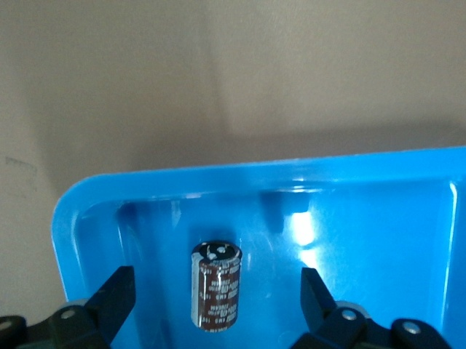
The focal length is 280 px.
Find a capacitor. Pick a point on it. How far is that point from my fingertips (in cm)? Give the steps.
Where the fingertips would meet: at (217, 284), depth ≈ 16.4 cm
Capacitor: at (216, 297), depth ≈ 16.0 cm
Ahead = object depth - fingertip depth = 16.0 - 16.4 = -0.4 cm
Right of the fingertips ≈ 0.0 cm
Down from the fingertips ≈ 0.6 cm
Distance = √(ahead² + right² + down²) = √((-0.4)² + 0.0² + 0.6²) = 0.7 cm
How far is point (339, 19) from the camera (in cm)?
15.3
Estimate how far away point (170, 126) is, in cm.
16.8
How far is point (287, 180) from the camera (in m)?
0.141
